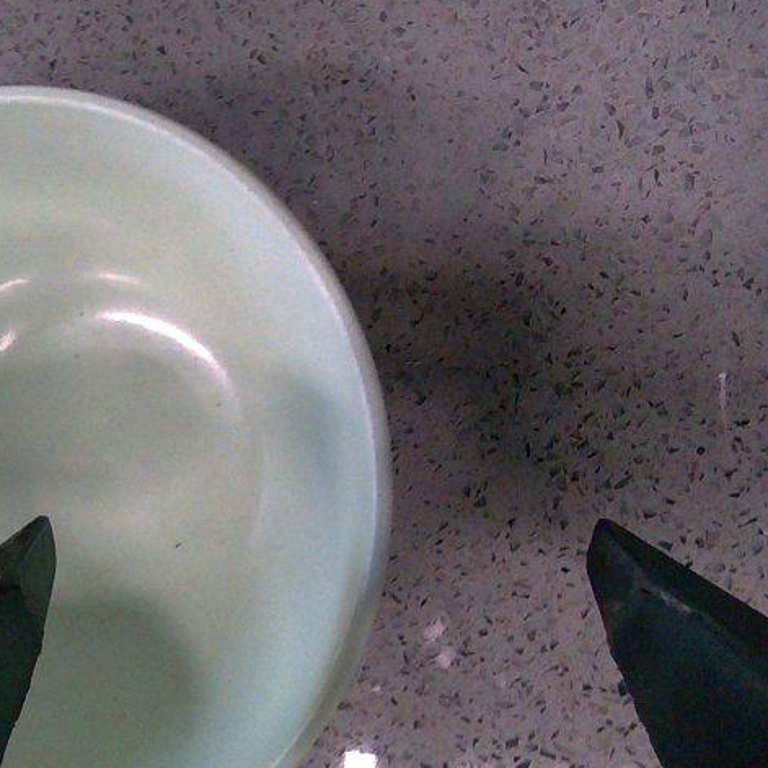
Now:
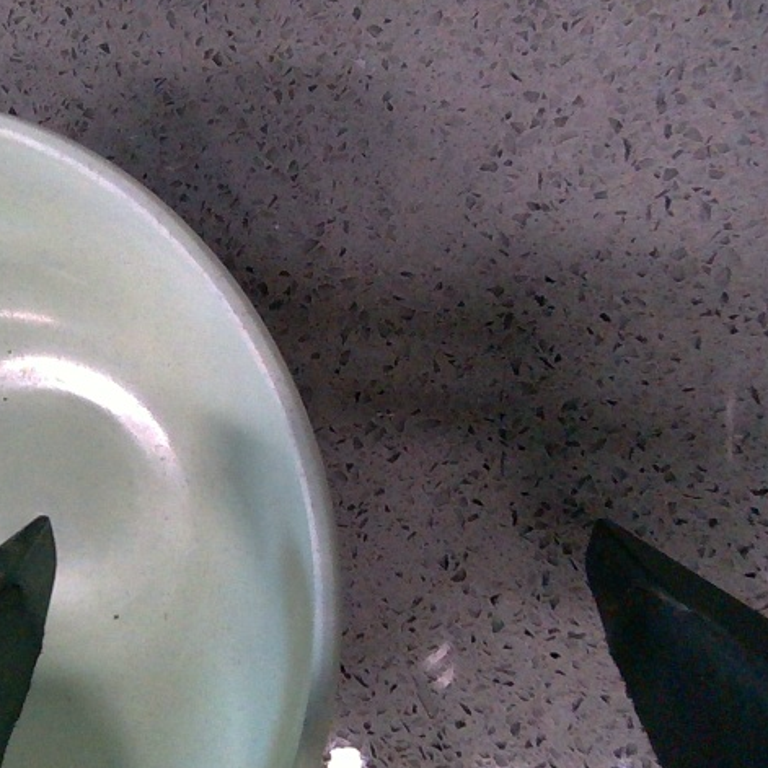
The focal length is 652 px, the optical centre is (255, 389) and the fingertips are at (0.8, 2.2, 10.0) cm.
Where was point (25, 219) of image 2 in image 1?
[113, 191]
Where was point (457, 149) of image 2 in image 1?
[472, 132]
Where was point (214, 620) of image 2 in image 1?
[269, 542]
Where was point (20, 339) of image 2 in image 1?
[102, 299]
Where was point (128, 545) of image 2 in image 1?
[187, 481]
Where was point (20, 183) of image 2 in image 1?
[116, 154]
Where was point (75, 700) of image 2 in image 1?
[142, 617]
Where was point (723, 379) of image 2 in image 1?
[707, 326]
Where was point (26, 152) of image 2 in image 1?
[126, 128]
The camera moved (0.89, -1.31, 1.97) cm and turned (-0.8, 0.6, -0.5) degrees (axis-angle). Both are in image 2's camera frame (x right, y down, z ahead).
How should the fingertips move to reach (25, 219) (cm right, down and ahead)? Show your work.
Same point in image 1: (113, 191)
Lens distortion: small
With the camera's turn undone = (113, 191) rotated by (0.8, -0.6, 0.5) degrees = (107, 179)
Shift in x = 107 - 25 = 82 px
Pixels from centre = 107 - 255 = -148 px
Depth = (focal length * move right - pixels from centre * move ahead) / shift = (652 * 0.89 - (-148) * 1.97) / 82 = (580.28 - (-291.56)) / 82 = 871.84 / 82 = 10.6 cm
Right of the camera = (x - centre x) * depth / focal length = (25 - 255) * 10.6 / 652 = -3.7 cm
Down from the camera = (y - centre y) * depth / focal length = (219 - 389) * 10.6 / 652 = -2.8 cm
From the fingertips = (right, down, depth) - fingertips = (-3.7, -2.8, 10.6) - (0.8, 2.2, 10.0) = (-4.5, -5.0, 0.6) cm
Between the fingers? no
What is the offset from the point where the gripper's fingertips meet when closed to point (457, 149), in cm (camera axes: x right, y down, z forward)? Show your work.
Same point in image 1: (472, 132)
Lens distortion: small
With the camera's turn undone = (472, 132) rotated by (0.8, -0.6, 0.5) degrees = (468, 124)
Shift in y = 124 - 149 = -25 px
Pixels from centre = 124 - 389 = -265 px
Depth = (focal length * move down - pixels from centre * move ahead) / shift = (652 * (-1.31) - (-265) * 1.97) / (-25) = (-854.12 - (-522.05)) / (-25) = -332.07 / (-25) = 13.3 cm
Right of the camera = (x - centre x) * depth / focal length = (457 - 255) * 13.3 / 652 = 4.1 cm
Down from the camera = (y - centre y) * depth / focal length = (149 - 389) * 13.3 / 652 = -4.9 cm
From the fingertips = (right, down, depth) - fingertips = (4.1, -4.9, 13.3) - (0.8, 2.2, 10.0) = (3.3, -7.1, 3.3) cm
Between the fingers? no
